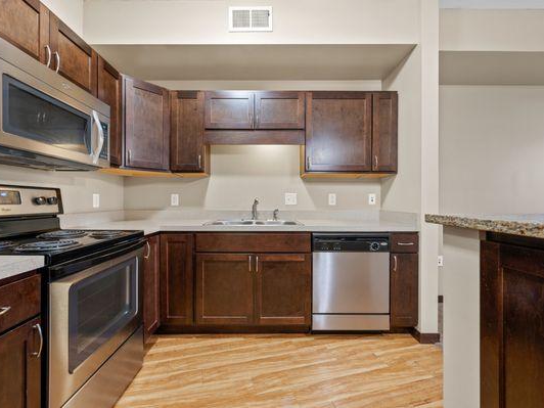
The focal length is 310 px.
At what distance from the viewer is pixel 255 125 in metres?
2.79

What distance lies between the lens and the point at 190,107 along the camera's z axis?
2773 millimetres

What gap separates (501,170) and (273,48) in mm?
2806

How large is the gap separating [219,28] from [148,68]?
2.71 ft

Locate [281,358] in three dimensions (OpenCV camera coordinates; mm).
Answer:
(66, 1086, 2166)

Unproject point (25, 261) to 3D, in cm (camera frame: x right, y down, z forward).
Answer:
(-88, 20, 106)

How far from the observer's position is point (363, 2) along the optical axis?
8.21 ft

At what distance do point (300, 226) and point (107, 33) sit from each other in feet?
7.18

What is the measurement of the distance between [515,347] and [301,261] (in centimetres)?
164

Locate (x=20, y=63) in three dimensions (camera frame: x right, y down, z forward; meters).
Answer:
(-1.08, -0.60, 1.28)

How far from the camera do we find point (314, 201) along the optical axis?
3.18m

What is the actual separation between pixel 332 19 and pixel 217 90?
116 cm

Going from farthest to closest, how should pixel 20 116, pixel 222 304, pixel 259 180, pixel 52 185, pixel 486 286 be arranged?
pixel 259 180 > pixel 222 304 > pixel 52 185 > pixel 20 116 > pixel 486 286

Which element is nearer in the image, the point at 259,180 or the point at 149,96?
the point at 149,96

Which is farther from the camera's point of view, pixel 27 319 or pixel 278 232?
pixel 278 232

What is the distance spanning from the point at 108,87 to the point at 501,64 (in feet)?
11.2

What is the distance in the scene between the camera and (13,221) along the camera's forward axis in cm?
161

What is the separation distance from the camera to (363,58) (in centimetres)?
272

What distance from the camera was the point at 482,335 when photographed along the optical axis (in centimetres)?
105

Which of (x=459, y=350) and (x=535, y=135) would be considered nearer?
(x=459, y=350)

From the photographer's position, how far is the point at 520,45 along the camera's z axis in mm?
2683

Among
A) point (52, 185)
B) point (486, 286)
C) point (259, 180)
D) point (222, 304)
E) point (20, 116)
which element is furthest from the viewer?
point (259, 180)

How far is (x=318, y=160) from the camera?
2.83 meters
